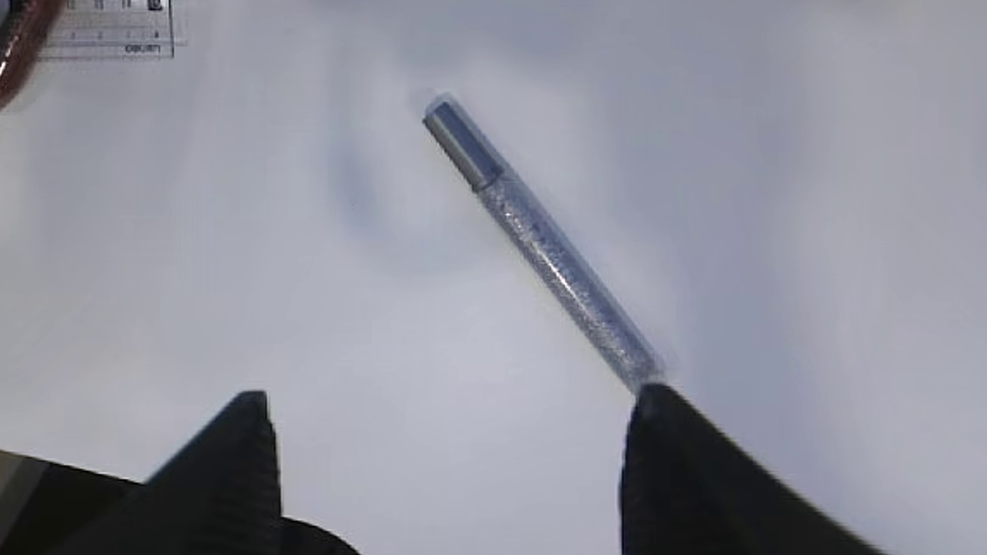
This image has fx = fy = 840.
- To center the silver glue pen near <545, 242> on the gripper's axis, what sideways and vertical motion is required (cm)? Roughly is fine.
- 4 centimetres to the right, 5 centimetres down
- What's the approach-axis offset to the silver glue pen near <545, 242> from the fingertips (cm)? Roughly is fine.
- Approx. 17 centimetres
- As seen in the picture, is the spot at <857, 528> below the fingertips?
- Yes
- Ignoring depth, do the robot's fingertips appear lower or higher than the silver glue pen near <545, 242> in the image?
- Lower
